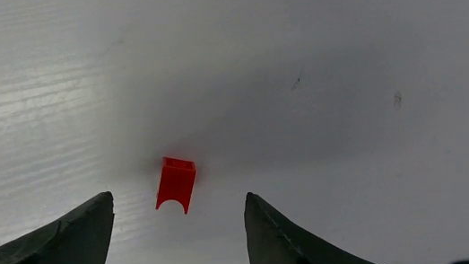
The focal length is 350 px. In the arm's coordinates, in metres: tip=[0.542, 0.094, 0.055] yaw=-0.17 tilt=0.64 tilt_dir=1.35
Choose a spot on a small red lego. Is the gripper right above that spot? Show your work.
Small red lego: pixel (176, 182)
Going straight down, the gripper lands at: (177, 185)
Error right in the image: about 0.000 m
Error up in the image: about 0.002 m
Image right, in the arm's axes = (cos(yaw), sin(yaw)) = (cos(-0.17), sin(-0.17)) = (0.986, -0.169)
Image up, in the arm's axes = (-sin(yaw), cos(yaw)) = (0.169, 0.986)
Move = error right * image right + error up * image up = 0.000 * (0.986, -0.169) + 0.002 * (0.169, 0.986) = (0.000, 0.002) m
Goal = tip + move = (0.542, 0.094) + (0.000, 0.002) = (0.542, 0.096) m
Length of the move = sqrt(0.000^2 + 0.002^2) = 0.002 m
Lined up (within 0.02 m)? 0.002 < 0.02, so yes
